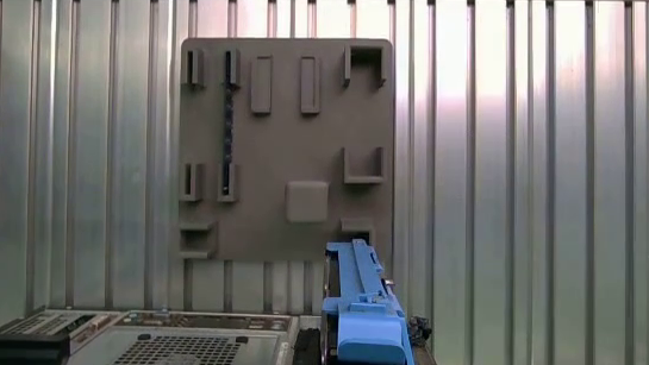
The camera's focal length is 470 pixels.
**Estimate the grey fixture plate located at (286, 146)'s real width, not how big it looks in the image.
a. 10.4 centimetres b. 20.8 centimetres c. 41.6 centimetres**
b.

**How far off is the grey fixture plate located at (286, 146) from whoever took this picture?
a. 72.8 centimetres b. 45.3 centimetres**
b.

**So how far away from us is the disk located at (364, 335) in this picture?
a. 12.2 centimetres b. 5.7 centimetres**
a.

